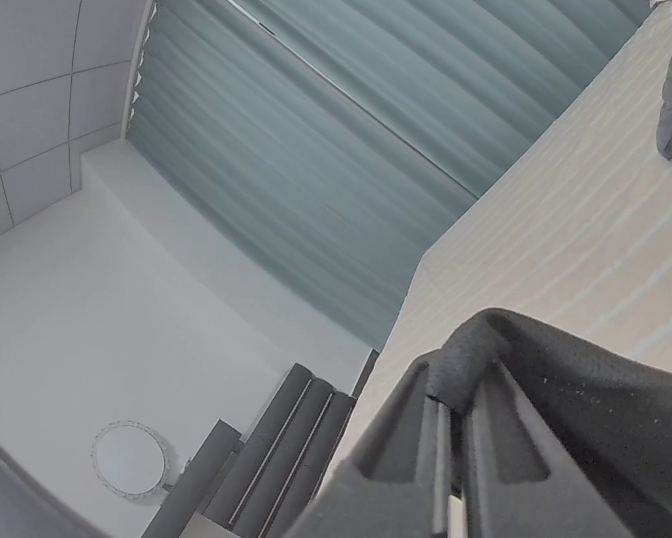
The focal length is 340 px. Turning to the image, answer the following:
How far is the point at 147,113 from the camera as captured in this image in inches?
99.48

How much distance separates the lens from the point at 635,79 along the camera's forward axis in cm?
53.7

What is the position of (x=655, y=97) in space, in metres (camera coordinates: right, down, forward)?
(0.657, -0.332, 0.427)

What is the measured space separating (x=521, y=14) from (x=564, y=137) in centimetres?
73.0

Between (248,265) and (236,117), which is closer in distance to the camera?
(236,117)

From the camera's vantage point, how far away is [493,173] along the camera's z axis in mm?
1537

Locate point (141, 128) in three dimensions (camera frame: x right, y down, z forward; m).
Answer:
(-1.720, -1.056, 2.665)

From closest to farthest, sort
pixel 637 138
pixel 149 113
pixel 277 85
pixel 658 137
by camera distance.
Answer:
pixel 658 137 → pixel 637 138 → pixel 277 85 → pixel 149 113

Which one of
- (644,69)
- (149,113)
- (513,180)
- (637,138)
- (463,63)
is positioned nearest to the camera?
(637,138)

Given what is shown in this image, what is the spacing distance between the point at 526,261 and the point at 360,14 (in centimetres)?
145.2

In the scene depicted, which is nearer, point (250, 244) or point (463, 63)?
point (463, 63)

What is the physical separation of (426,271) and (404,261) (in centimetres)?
74.2

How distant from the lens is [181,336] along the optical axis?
260.0cm

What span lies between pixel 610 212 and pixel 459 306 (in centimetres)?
47.1

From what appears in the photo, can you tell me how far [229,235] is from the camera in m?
2.82

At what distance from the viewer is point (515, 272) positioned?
0.68 m

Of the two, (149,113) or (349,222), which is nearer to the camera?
(349,222)

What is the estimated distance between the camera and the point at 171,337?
8.431 feet

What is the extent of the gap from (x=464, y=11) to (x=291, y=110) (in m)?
1.12

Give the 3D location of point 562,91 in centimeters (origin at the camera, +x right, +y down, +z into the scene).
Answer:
(99.7, -77.5, 113.1)

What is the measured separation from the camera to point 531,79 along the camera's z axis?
3.843 ft

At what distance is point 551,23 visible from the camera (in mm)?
978

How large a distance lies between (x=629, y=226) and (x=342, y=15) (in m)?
1.64
